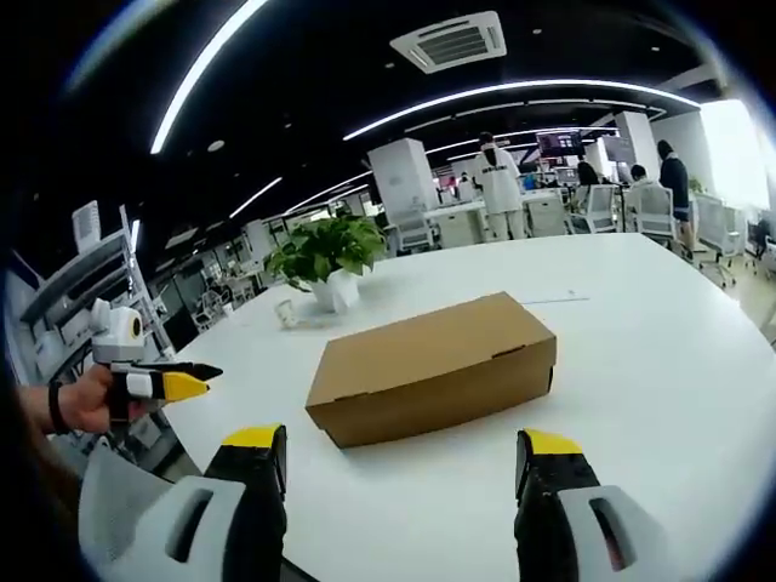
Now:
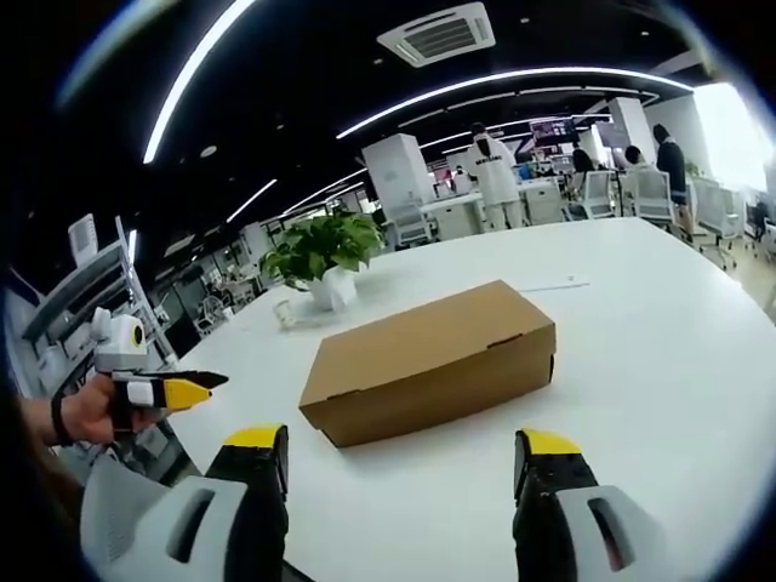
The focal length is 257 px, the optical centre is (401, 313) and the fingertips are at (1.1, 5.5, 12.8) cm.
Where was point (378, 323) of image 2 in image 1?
[385, 328]
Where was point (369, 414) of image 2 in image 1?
[374, 416]
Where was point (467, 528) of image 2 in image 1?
[467, 528]
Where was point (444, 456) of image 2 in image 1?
[446, 459]
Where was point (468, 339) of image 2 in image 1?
[473, 348]
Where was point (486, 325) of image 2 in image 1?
[491, 335]
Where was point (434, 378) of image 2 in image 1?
[441, 384]
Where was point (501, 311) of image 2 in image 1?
[504, 322]
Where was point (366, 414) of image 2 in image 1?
[370, 416]
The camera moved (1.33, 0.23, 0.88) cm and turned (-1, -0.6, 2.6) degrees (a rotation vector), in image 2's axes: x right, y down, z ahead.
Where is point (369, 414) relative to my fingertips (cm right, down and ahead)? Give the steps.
Match in image 1: (374, 416)
Lens distortion: too large to triangulate
Depth by eye ≈ 27.0 cm
Right of the camera ≈ -3.6 cm
Down from the camera ≈ 11.3 cm
From the fingertips = (right, down, depth) − fingertips = (-3.6, 11.3, 27.0) − (1.1, 5.5, 12.8) = (-4.7, 5.8, 14.2) cm
Between the fingers? no
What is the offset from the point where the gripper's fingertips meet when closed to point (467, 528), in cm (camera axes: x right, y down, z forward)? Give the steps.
Match in image 1: (467, 528)
Lens distortion: too large to triangulate
Depth by eye ≈ 16.1 cm
Right of the camera ≈ 5.8 cm
Down from the camera ≈ 18.9 cm
From the fingertips = (right, down, depth) − fingertips = (5.8, 18.9, 16.1) − (1.1, 5.5, 12.8) = (4.7, 13.4, 3.3) cm
Between the fingers? no
